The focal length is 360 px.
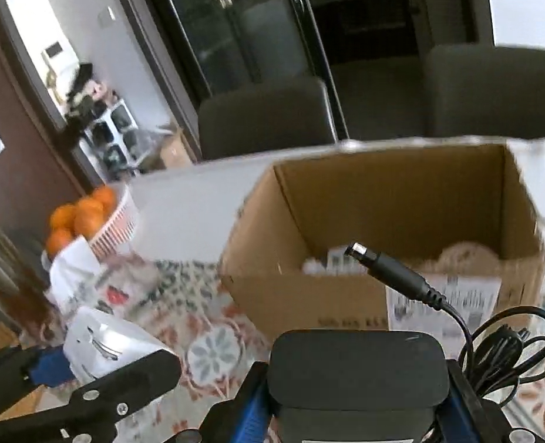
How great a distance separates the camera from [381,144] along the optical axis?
0.619 m

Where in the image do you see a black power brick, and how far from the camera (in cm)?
(357,389), 9.0 cm

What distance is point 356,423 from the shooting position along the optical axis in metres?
0.086

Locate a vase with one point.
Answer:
(15, 295)

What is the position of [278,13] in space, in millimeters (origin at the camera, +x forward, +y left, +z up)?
(1446, 23, 936)

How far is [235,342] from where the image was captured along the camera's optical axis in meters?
0.416

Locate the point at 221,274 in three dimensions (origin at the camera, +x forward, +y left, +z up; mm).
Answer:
(275, 40, -40)

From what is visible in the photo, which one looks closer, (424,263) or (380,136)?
(424,263)

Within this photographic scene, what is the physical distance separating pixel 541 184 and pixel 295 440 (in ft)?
1.646

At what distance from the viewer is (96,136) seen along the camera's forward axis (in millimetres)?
1946

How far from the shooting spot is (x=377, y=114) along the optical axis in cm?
230.1

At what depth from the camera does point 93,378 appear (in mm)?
129

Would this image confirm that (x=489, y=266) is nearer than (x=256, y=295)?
Yes

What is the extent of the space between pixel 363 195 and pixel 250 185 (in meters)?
0.352

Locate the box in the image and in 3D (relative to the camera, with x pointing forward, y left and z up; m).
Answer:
(390, 224), at (0.373, -0.125, -0.002)

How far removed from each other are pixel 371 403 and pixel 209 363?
1.177 feet

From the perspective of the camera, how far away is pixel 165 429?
1.184 feet

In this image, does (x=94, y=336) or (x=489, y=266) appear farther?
(x=489, y=266)

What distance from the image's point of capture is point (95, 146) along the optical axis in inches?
79.11

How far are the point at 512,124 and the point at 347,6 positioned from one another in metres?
2.835
